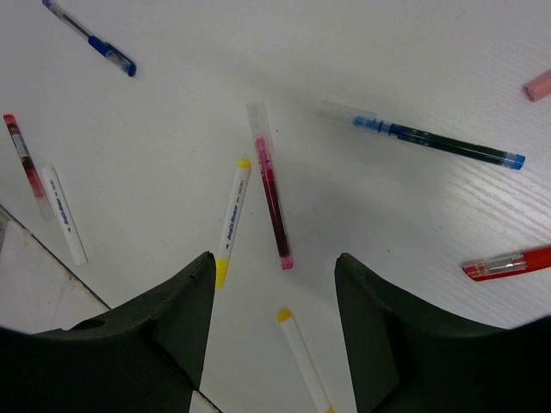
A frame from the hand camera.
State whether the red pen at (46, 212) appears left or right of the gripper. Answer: Left.
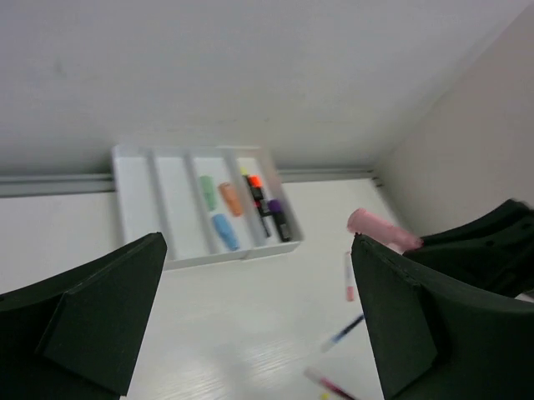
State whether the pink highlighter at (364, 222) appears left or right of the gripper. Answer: Right.
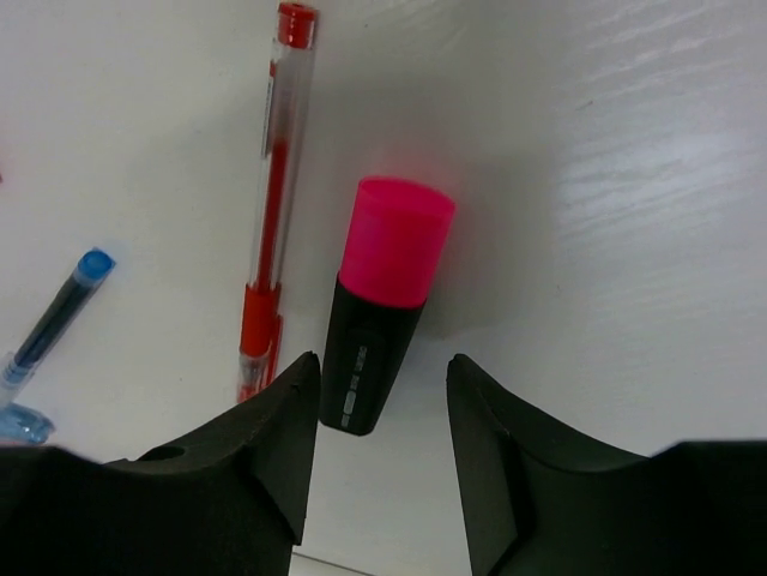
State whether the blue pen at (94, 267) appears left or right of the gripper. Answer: Left.
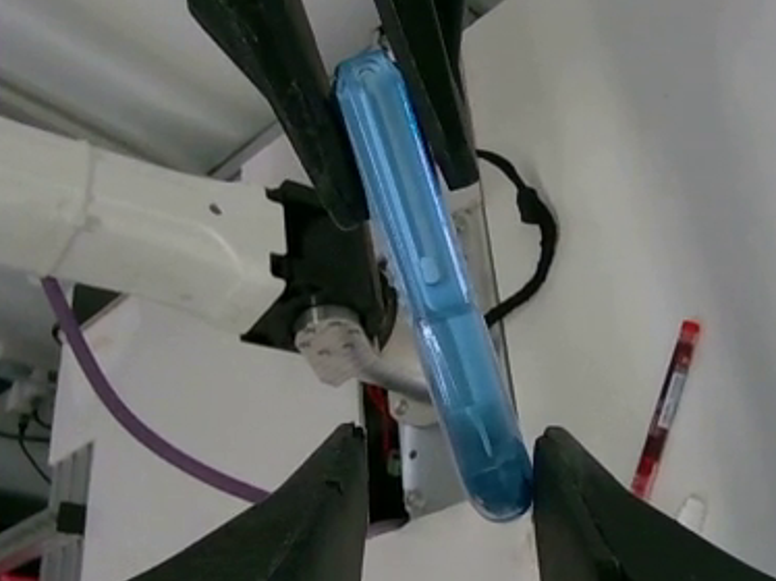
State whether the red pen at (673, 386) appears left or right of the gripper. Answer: Right.
